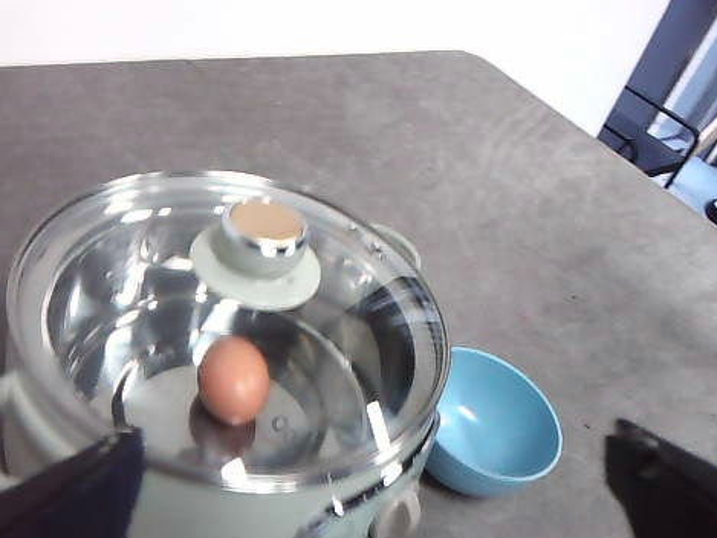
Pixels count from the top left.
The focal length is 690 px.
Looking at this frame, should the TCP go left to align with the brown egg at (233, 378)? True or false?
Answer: True
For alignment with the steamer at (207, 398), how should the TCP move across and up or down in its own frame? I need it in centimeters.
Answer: Left 10.2 centimeters, down 12.5 centimeters
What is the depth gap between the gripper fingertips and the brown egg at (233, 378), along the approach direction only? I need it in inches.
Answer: Roughly 10.1 inches
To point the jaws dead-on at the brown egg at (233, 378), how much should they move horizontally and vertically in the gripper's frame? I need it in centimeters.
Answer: Left 8.6 centimeters, down 11.3 centimeters
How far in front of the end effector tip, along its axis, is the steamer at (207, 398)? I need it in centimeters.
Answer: Roughly 25.3 centimeters
